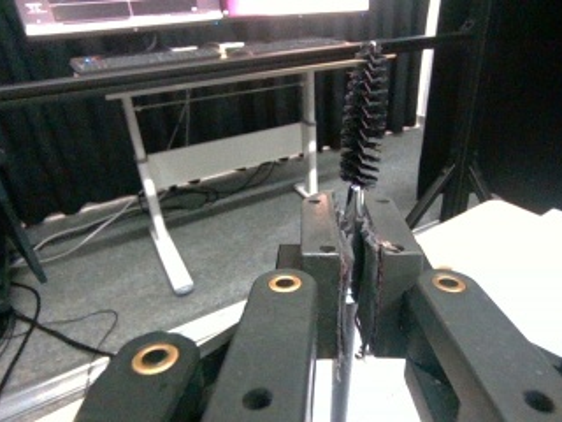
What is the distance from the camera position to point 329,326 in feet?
0.261

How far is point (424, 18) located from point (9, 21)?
2080mm

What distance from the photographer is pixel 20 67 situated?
5.191 feet

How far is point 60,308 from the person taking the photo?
56.31 inches

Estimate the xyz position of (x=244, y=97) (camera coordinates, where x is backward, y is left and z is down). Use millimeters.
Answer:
(-1937, 177, -570)

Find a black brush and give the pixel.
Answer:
(364, 123)

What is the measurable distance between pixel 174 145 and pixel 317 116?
2.928ft

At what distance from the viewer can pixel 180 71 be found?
0.889 m

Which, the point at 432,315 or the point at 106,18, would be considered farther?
the point at 106,18

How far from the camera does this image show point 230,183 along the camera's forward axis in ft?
7.080

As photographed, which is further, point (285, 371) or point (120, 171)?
point (120, 171)

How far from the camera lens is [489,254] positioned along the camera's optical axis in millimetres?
493

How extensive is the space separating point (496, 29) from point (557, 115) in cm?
34.8

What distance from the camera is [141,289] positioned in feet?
4.834

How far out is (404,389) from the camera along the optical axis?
0.334m

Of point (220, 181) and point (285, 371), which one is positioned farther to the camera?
point (220, 181)

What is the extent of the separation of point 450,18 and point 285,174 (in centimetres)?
120.9

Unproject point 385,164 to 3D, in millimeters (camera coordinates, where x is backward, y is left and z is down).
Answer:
(-2267, -634, -282)
